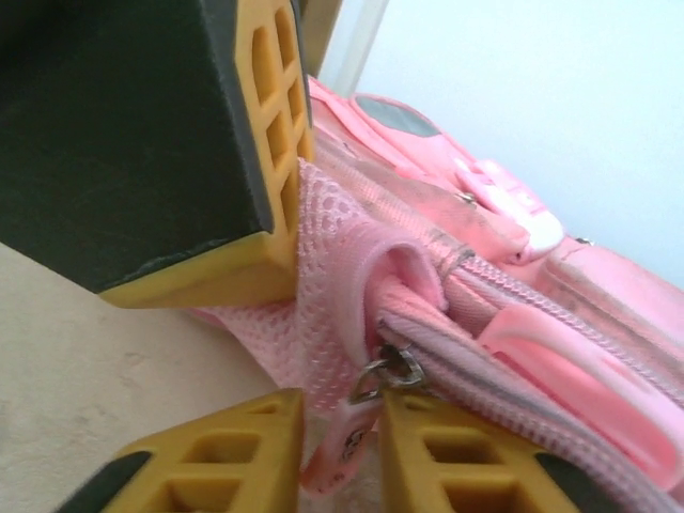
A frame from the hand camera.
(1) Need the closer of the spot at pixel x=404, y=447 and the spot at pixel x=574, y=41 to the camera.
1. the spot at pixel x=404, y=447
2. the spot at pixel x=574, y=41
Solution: 1. the spot at pixel x=404, y=447
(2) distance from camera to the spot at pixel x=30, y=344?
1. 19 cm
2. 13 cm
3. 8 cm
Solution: 1. 19 cm
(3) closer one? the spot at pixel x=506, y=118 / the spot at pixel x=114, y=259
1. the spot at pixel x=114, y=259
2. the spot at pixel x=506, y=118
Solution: 1. the spot at pixel x=114, y=259
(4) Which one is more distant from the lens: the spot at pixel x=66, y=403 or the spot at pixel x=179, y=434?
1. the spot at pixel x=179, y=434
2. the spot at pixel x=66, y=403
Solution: 2. the spot at pixel x=66, y=403
